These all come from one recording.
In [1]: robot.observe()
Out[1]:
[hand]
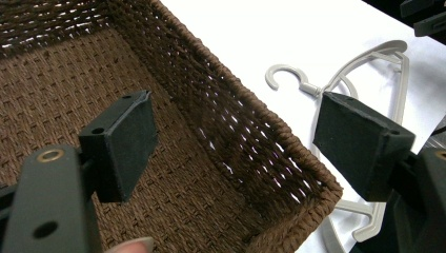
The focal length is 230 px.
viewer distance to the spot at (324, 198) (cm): 12.4
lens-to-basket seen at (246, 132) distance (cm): 17.9
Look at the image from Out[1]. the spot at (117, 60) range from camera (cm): 31.6
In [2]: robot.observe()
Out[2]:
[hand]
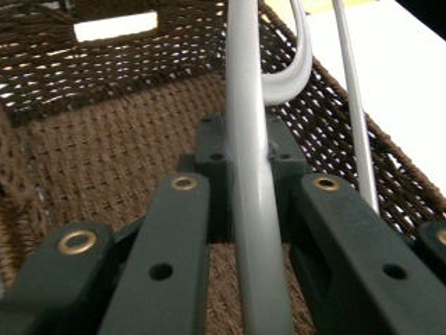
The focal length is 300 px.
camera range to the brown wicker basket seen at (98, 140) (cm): 30.7
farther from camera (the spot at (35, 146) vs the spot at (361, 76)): spot at (361, 76)
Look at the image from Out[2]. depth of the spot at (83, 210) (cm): 26.4
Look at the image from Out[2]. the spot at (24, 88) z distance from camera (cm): 28.6
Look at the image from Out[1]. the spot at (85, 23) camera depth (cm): 33.3
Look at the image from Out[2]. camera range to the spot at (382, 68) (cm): 51.7
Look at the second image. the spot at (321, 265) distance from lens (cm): 7.7
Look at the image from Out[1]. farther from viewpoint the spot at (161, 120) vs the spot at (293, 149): spot at (161, 120)
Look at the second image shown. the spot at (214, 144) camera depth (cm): 9.7
